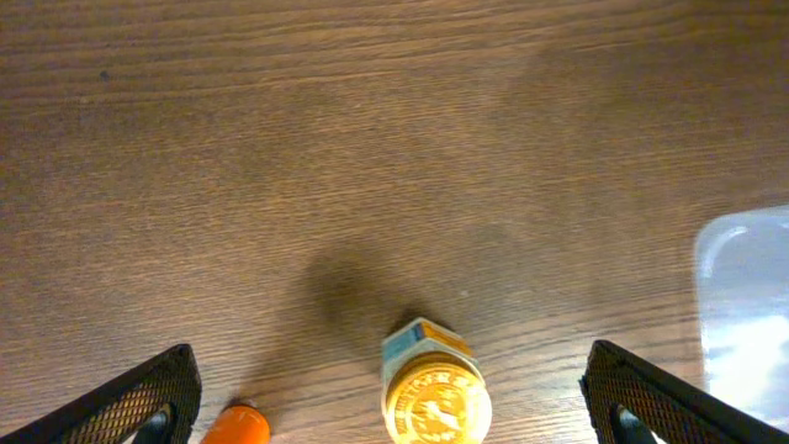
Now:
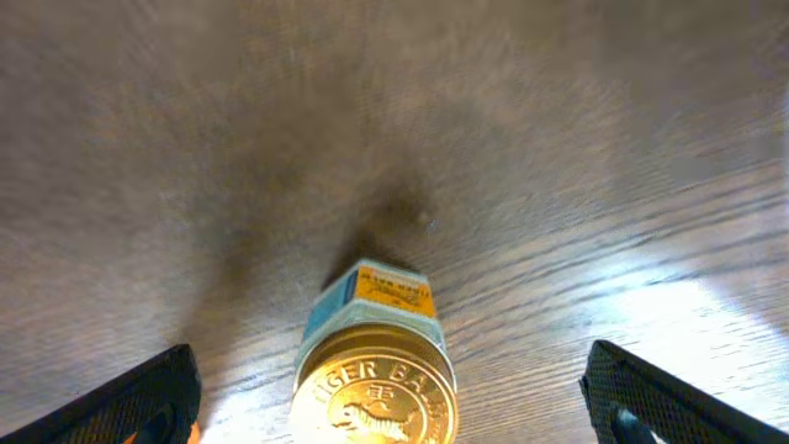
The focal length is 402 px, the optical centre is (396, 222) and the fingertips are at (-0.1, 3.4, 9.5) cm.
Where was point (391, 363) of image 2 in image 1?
[452, 375]
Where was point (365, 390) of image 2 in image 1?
[436, 390]
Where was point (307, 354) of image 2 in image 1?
[397, 368]
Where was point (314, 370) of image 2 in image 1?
[404, 377]
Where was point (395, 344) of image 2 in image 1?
[454, 363]
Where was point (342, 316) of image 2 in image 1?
[419, 346]
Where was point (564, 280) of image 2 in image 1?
[552, 352]
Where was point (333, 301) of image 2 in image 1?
[406, 339]
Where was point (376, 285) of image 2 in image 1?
[435, 333]
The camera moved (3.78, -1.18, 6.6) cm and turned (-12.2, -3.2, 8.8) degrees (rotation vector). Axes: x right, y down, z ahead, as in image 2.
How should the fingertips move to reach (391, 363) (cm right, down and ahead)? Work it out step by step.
Match in image 1: (452, 375)
Lens distortion: small
With the camera's turn undone = (452, 375) rotated by (12.2, 3.2, -8.8) degrees = (487, 273)
Disparity in x = 487 - 391 = 96 px
Pixels from centre = 487 - 396 = 91 px
Depth = (focal length * move right - pixels from centre * move ahead) / disparity = (402 * 3.78 - 91 * 6.6) / 96 = (1519.56 - 600.6) / 96 = 918.96 / 96 = 9.6 cm
Right of the camera = (x - centre x) * depth / focal length = (391 - 396) * 9.6 / 402 = -0.1 cm
Down from the camera = (y - centre y) * depth / focal length = (363 - 222) * 9.6 / 402 = 3.4 cm
From the fingertips = (right, down, depth) - fingertips = (-0.1, 3.4, 9.6) - (-0.1, 3.4, 9.5) = (0.0, 0.0, 0.1) cm
Would the fingertips close on that exact spot? yes
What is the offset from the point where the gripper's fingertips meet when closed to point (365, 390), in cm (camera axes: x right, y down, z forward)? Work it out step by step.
Match in image 1: (436, 390)
Lens distortion: small
With the camera's turn undone = (436, 390) rotated by (12.2, 3.2, -8.8) degrees = (473, 288)
Disparity in x = 473 - 365 = 108 px
Pixels from centre = 473 - 396 = 77 px
Depth = (focal length * move right - pixels from centre * move ahead) / disparity = (402 * 3.78 - 77 * 6.6) / 108 = (1519.56 - 508.2) / 108 = 1011.36 / 108 = 9.4 cm
Right of the camera = (x - centre x) * depth / focal length = (365 - 396) * 9.4 / 402 = -0.7 cm
Down from the camera = (y - centre y) * depth / focal length = (390 - 222) * 9.4 / 402 = 3.9 cm
From the fingertips = (right, down, depth) - fingertips = (-0.7, 3.9, 9.4) - (-0.1, 3.4, 9.5) = (-0.6, 0.5, -0.1) cm
Would the fingertips close on that exact spot? yes
